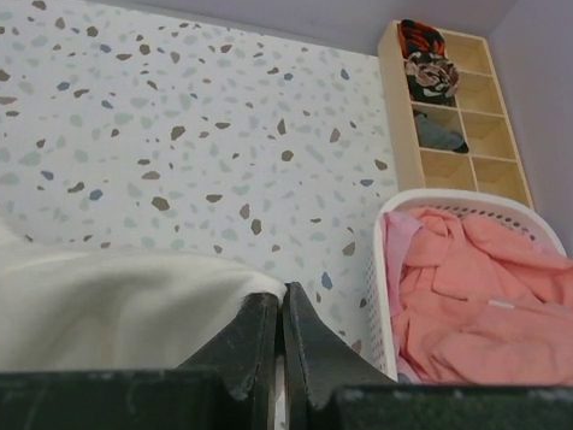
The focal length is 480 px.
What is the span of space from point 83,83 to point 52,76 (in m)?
0.037

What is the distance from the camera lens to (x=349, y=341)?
1.699 feet

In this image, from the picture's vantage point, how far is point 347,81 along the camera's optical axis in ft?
2.299

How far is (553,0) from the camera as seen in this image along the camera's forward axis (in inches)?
24.71

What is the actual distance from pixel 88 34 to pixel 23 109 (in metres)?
0.142

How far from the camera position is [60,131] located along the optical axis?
0.549m

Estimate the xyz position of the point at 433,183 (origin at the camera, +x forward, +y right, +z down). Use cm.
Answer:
(61.8, 19.1, -4.0)

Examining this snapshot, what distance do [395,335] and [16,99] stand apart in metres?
0.503

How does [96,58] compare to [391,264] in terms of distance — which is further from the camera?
[96,58]

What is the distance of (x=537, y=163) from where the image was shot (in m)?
0.617

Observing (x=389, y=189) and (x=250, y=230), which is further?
(x=389, y=189)

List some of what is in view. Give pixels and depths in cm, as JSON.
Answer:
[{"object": "coral-pink t-shirt", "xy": [491, 301], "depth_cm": 46.2}, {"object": "white plastic basket", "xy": [455, 200], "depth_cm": 53.3}]

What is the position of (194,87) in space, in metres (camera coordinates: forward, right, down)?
(0.627, -0.121, -0.167)

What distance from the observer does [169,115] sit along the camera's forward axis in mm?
598

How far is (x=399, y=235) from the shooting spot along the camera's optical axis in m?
0.469

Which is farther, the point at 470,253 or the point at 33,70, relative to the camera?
the point at 33,70

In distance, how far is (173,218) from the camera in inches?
21.04
